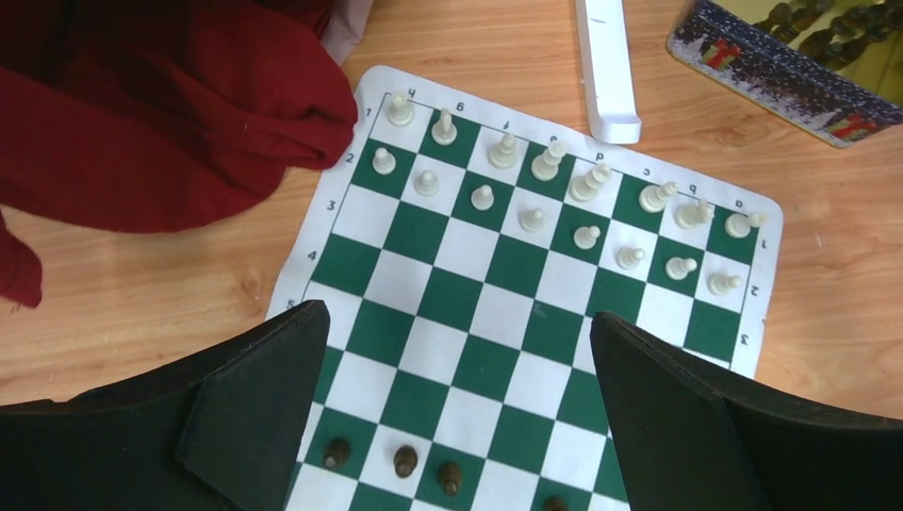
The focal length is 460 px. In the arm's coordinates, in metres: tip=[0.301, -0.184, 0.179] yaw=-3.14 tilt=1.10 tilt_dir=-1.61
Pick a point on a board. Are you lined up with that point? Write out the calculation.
Board: at (465, 297)
Where the gripper would land if lowered vertically: (440, 341)
Offset right in the picture ≈ 0.016 m
Offset up in the picture ≈ 0.030 m
Picture right, in the arm's axes = (cos(yaw), sin(yaw)) = (cos(-3.14), sin(-3.14)) = (-1.000, -0.002)
Picture up, in the arm's axes = (-sin(yaw), cos(yaw)) = (0.002, -1.000)
Move = offset right · picture right + offset up · picture up = 0.016 · (-1.000, -0.002) + 0.030 · (0.002, -1.000) = (-0.016, -0.030) m
Goal = tip + move = (0.301, -0.184) + (-0.016, -0.030) = (0.285, -0.214) m
Length of the move = √((-0.016)² + (-0.030)²) = 0.034 m
Lined up (within 0.02 m)? 0.034 ≥ 0.02, so no
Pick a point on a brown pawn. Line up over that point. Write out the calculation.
Brown pawn: at (406, 457)
Where the gripper would land if lowered vertically: (440, 341)
Offset right in the picture ≈ -0.020 m
Offset up in the picture ≈ -0.072 m
Picture right, in the arm's axes = (cos(yaw), sin(yaw)) = (cos(-3.14), sin(-3.14)) = (-1.000, -0.002)
Picture up, in the arm's axes = (-sin(yaw), cos(yaw)) = (0.002, -1.000)
Move = offset right · picture right + offset up · picture up = -0.020 · (-1.000, -0.002) + (-0.072) · (0.002, -1.000) = (0.020, 0.072) m
Goal = tip + move = (0.301, -0.184) + (0.020, 0.072) = (0.321, -0.112) m
Length of the move = √(0.020² + 0.072²) = 0.075 m
Lined up before moving (within 0.02 m)? 0.075 ≥ 0.02, so no
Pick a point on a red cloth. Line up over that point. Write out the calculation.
Red cloth: at (170, 98)
Where the gripper would land if lowered vertically: (440, 341)
Offset right in the picture ≈ -0.182 m
Offset up in the picture ≈ 0.149 m
Picture right, in the arm's axes = (cos(yaw), sin(yaw)) = (cos(-3.14), sin(-3.14)) = (-1.000, -0.002)
Picture up, in the arm's axes = (-sin(yaw), cos(yaw)) = (0.002, -1.000)
Move = offset right · picture right + offset up · picture up = -0.182 · (-1.000, -0.002) + 0.149 · (0.002, -1.000) = (0.182, -0.149) m
Goal = tip + move = (0.301, -0.184) + (0.182, -0.149) = (0.483, -0.333) m
Length of the move = √(0.182² + (-0.149)²) = 0.235 m
Lined up before moving (within 0.02 m)? 0.235 ≥ 0.02, so no
